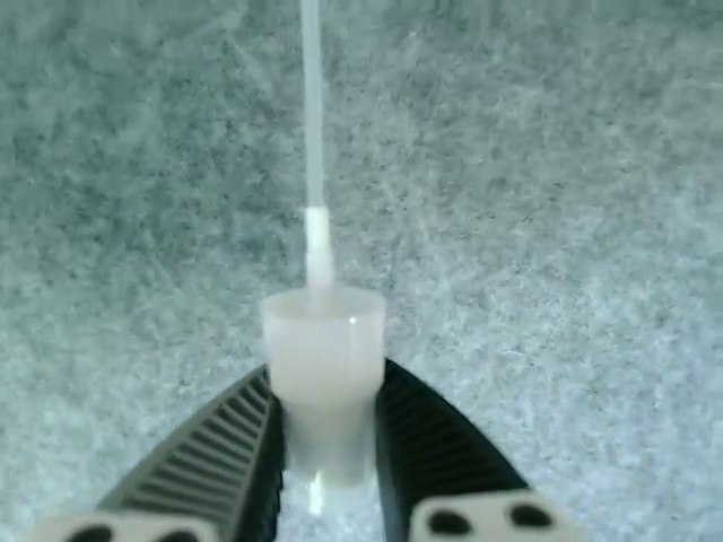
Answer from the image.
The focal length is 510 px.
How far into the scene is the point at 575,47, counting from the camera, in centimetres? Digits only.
16.1
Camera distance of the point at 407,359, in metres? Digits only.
0.192
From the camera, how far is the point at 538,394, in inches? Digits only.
8.0
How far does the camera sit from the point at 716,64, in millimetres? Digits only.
168
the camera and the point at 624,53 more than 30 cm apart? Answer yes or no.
No.
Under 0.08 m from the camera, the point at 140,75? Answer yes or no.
No.
